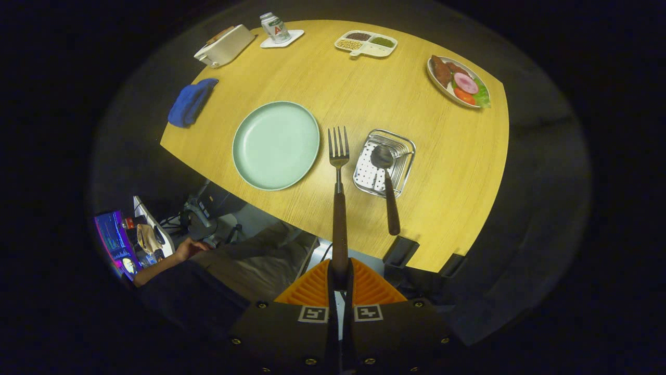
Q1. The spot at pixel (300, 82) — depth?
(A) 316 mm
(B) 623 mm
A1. (A) 316 mm

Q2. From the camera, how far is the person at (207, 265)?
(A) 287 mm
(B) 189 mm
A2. (A) 287 mm

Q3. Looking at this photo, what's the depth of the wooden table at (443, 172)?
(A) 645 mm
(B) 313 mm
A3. (B) 313 mm

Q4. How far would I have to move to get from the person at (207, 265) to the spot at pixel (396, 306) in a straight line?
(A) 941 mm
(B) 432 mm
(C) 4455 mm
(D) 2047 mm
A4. (B) 432 mm

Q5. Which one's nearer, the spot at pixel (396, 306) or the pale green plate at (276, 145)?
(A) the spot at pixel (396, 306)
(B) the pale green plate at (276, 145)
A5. (A) the spot at pixel (396, 306)

